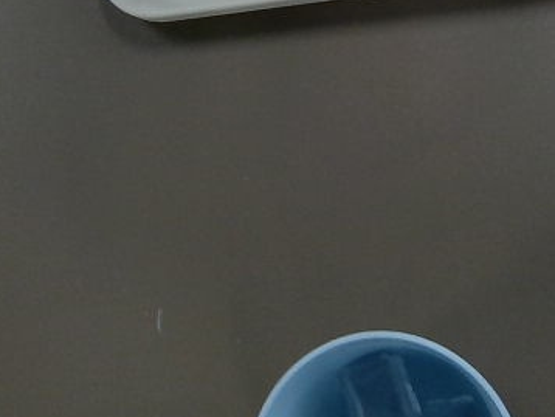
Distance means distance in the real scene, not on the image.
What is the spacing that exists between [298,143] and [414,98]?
2.10 inches

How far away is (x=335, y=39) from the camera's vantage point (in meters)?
0.310

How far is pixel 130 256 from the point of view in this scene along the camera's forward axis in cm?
32.3

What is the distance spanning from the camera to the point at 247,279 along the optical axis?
0.306 m

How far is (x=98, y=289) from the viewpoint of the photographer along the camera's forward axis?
1.067ft

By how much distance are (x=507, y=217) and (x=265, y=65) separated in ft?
0.406

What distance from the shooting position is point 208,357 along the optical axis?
0.306 m

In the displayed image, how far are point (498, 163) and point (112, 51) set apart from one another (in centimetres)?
18.5

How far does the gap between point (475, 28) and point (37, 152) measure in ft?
0.681

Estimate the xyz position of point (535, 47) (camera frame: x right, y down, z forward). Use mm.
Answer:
(106, -66, 284)

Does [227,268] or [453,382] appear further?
[227,268]

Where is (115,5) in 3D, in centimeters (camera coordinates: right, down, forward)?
(-7.5, -9.4, 33.4)

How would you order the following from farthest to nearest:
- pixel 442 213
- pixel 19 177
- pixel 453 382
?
pixel 19 177
pixel 442 213
pixel 453 382

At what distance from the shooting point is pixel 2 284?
1.114 ft

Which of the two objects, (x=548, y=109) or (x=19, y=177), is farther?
(x=19, y=177)

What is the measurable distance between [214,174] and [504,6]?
0.144 metres

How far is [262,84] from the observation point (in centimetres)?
31.7

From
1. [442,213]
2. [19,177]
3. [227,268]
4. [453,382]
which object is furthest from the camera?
[19,177]

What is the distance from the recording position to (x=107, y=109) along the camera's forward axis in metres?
0.337

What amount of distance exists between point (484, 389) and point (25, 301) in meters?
0.217

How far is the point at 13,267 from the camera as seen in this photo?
0.339 meters

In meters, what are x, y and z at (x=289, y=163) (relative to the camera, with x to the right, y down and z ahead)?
(0.005, -0.019, 0.308)
